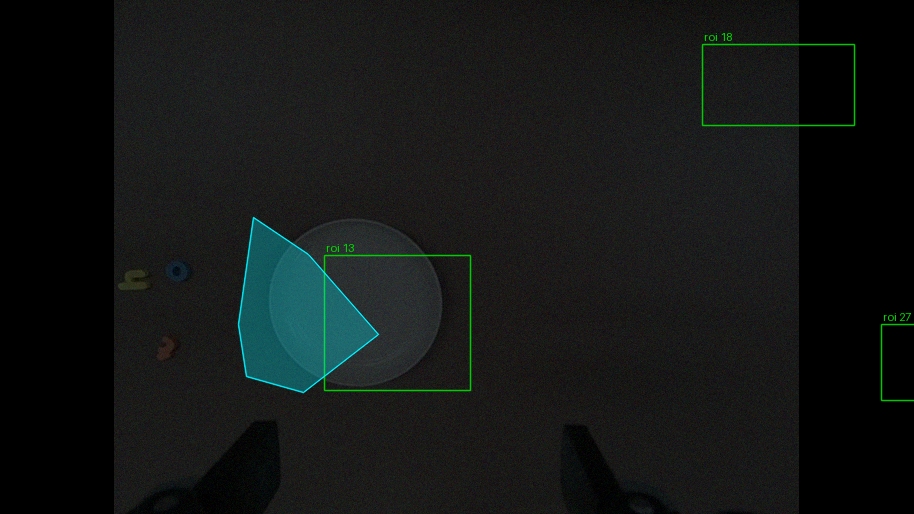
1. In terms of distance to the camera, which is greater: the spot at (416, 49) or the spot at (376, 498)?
the spot at (376, 498)
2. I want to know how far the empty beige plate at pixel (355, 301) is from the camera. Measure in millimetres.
approximately 571 millimetres
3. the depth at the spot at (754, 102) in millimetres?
approximately 546 millimetres
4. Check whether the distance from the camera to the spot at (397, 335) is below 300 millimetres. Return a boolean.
false
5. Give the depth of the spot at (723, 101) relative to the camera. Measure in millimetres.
approximately 545 millimetres
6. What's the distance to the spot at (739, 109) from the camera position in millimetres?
approximately 547 millimetres
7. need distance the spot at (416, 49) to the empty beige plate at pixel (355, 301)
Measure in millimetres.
approximately 296 millimetres
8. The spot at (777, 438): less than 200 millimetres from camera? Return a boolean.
false
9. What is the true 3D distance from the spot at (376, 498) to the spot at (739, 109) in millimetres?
approximately 647 millimetres
